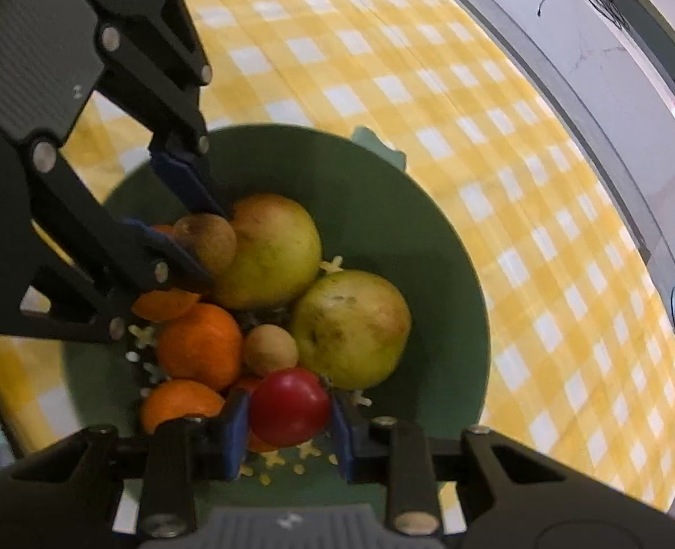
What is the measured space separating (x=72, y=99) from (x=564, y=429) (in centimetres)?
37.8

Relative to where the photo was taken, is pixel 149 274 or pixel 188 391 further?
pixel 188 391

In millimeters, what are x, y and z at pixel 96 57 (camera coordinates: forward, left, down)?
(86, 59, -57)

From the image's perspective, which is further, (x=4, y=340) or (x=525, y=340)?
(x=525, y=340)

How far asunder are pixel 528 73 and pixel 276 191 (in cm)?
140.7

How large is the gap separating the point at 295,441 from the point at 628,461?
0.386 m

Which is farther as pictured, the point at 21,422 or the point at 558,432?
the point at 558,432

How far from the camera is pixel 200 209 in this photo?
0.571 feet

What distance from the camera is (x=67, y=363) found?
133mm

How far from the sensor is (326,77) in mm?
332

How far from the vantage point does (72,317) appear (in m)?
0.095

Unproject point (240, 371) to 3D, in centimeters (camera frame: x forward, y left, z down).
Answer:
(20.2, 4.7, 4.7)

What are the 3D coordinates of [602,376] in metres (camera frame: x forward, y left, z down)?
(0.343, -0.253, 0.090)

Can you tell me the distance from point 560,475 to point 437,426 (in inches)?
5.55

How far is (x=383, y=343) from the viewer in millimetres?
202

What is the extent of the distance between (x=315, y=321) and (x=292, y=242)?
1.55 inches

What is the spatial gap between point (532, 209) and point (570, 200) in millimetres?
74

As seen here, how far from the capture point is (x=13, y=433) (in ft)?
0.580

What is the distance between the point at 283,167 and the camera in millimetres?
218

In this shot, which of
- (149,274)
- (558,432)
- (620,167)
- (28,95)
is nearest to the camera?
(28,95)

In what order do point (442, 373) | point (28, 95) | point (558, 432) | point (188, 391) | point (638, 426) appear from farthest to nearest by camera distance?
point (638, 426)
point (558, 432)
point (442, 373)
point (188, 391)
point (28, 95)

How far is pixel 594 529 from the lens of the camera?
0.154 ft

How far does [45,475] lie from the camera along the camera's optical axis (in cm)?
6.1
